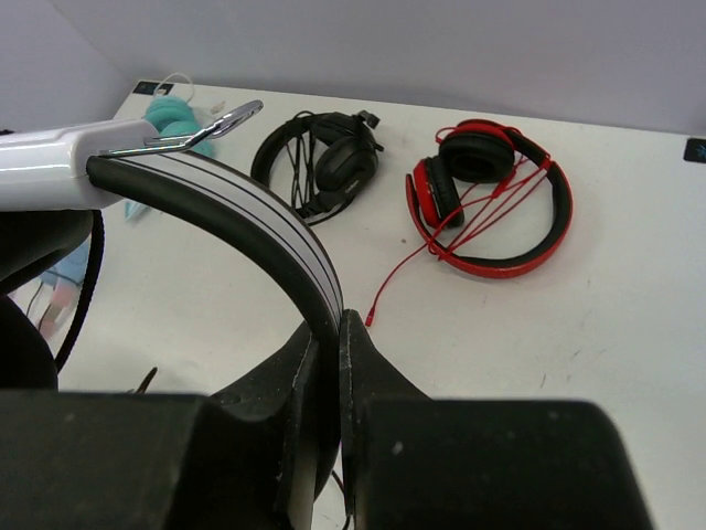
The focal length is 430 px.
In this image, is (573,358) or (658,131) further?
(658,131)

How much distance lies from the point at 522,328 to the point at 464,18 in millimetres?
354

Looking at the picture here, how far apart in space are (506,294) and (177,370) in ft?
1.43

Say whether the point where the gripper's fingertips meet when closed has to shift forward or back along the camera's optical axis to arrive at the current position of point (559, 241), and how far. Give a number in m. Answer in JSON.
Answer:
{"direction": "forward", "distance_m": 0.305}

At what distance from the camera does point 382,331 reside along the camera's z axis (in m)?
0.51

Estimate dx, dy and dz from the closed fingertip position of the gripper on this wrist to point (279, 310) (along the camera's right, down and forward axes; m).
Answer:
(-0.091, 0.035, 0.420)

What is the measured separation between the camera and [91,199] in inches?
3.57

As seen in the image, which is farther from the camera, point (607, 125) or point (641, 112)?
point (607, 125)

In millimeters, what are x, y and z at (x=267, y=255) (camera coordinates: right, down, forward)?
(-20, -4, 99)

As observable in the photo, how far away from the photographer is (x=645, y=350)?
41.8cm

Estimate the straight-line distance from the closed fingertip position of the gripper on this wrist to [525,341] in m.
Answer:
0.37

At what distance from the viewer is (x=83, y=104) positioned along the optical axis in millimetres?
863

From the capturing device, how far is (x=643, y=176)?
48.9cm

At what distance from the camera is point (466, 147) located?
483 mm

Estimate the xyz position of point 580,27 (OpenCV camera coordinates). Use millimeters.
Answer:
(235, -252, 441)

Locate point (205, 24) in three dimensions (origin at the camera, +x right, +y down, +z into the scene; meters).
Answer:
(-0.235, -0.392, 0.680)

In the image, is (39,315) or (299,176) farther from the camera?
(39,315)

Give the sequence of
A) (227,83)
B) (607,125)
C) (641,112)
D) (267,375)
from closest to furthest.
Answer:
1. (267,375)
2. (641,112)
3. (607,125)
4. (227,83)

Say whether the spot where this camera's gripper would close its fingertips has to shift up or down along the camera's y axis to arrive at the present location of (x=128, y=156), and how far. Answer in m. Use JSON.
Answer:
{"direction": "up", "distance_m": 0.041}

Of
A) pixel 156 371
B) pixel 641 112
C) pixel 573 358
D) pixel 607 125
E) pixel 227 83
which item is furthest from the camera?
pixel 227 83

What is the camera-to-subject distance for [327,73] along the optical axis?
2.207ft

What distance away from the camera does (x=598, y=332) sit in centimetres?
43.8

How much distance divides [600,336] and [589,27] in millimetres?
316

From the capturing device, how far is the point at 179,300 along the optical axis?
0.63m

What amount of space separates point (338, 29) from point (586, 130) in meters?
0.35

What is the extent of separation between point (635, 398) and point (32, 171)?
48.1cm

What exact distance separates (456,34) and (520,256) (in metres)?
0.28
